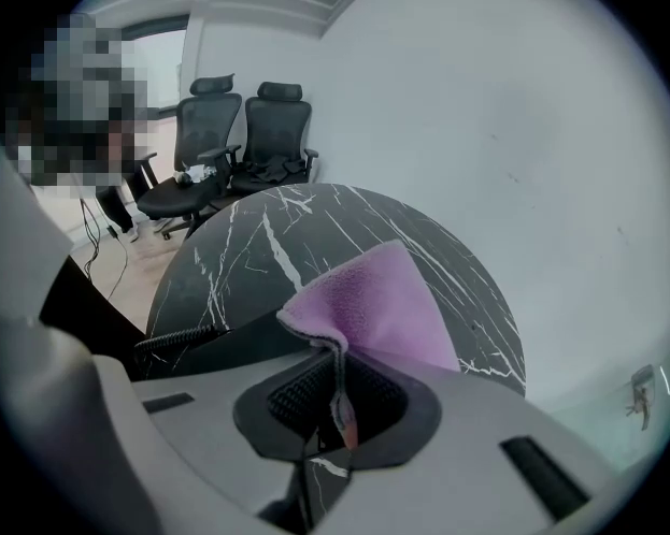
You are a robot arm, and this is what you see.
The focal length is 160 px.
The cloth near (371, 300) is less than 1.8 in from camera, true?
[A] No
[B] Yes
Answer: [A] No
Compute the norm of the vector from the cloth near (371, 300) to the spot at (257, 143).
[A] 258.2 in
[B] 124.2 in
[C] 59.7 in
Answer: [C] 59.7 in
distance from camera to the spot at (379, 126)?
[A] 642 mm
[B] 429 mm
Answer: [A] 642 mm
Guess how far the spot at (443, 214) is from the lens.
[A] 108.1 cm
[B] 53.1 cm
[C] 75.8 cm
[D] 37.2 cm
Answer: [B] 53.1 cm
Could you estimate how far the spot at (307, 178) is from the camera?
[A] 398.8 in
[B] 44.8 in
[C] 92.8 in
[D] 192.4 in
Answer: [B] 44.8 in
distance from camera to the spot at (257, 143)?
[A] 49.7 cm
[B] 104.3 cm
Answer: [B] 104.3 cm
